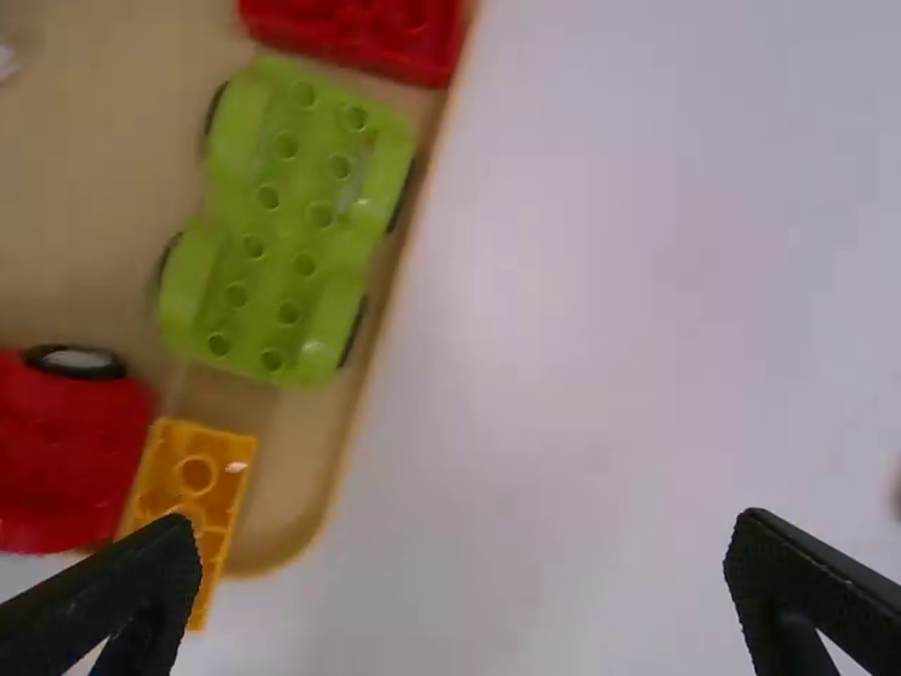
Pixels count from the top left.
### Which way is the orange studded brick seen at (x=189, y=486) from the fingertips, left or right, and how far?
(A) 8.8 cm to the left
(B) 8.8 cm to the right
A

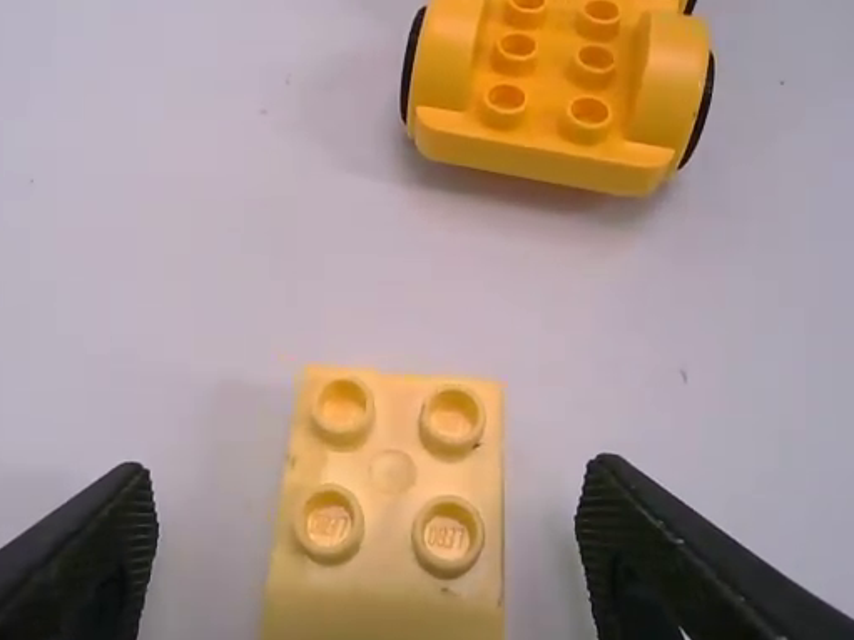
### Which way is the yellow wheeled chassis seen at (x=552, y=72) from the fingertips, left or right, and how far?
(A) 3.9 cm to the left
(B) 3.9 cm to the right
B

